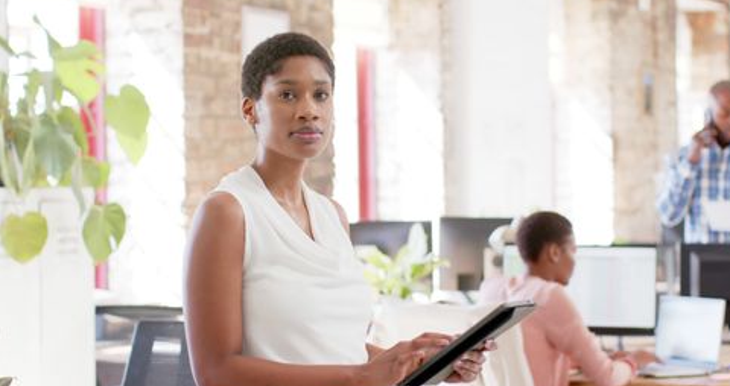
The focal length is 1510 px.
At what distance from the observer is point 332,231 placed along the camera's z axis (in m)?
2.40

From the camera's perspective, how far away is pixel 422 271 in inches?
243

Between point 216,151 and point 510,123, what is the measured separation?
9.03ft

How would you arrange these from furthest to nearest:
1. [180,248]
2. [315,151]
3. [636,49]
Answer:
[636,49] → [180,248] → [315,151]

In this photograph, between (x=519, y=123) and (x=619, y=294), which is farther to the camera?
(x=519, y=123)

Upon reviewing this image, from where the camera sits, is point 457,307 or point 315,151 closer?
point 315,151

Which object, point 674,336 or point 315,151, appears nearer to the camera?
point 315,151

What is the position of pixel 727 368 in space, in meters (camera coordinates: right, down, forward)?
(1.15, 0.56, 4.81)

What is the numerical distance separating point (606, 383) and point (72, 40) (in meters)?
4.03

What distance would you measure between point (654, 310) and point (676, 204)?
5.37 ft

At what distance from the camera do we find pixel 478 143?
9.35 metres

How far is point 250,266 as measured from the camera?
221 cm

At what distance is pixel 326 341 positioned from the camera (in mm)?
2250

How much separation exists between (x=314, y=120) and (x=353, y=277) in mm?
254

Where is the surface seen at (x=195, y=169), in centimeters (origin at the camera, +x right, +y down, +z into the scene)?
(-80, -11, 713)

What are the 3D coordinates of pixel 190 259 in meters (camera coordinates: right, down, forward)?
(-0.25, 0.10, 2.18)

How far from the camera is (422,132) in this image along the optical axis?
9360 millimetres

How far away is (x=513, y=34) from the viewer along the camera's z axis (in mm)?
9488

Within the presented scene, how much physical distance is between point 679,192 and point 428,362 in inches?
195

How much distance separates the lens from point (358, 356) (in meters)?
2.33

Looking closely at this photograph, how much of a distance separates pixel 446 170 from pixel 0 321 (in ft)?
15.8

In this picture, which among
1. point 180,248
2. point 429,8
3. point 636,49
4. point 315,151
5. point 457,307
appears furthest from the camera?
point 636,49

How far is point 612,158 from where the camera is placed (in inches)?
443
